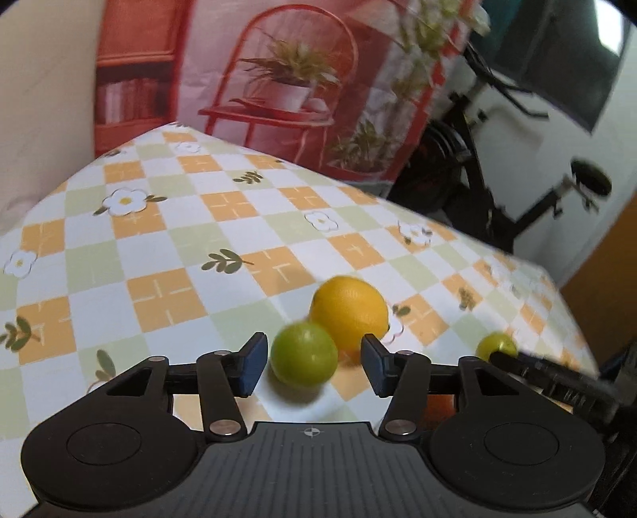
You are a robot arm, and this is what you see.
1. Depth estimate for pixel x=206, y=410, please.
67 mm
2. Depth estimate for pixel x=267, y=144, please.
862 mm
3. Depth estimate for pixel x=378, y=184, please.
1325 mm
4. Depth estimate for pixel x=482, y=79, please.
954 mm
5. Depth estimate for pixel x=369, y=312, please.
219 mm
6. Depth estimate for pixel x=373, y=369, please.
115 mm
